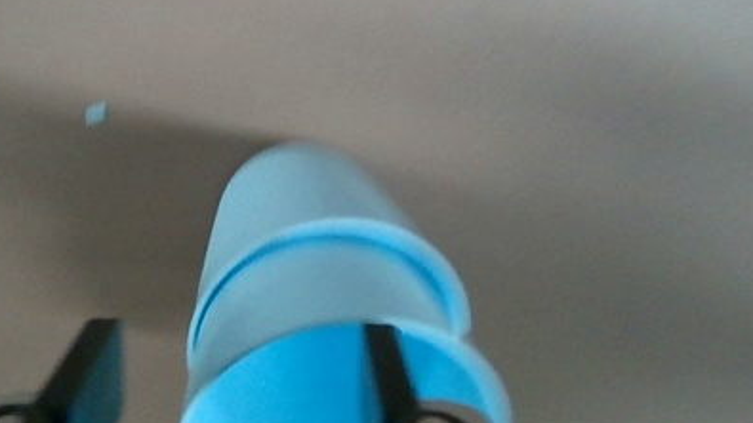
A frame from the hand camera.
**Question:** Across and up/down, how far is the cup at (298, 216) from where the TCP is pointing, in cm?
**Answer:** right by 1.3, up by 3.0

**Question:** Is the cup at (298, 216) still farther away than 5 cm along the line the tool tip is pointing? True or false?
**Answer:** false

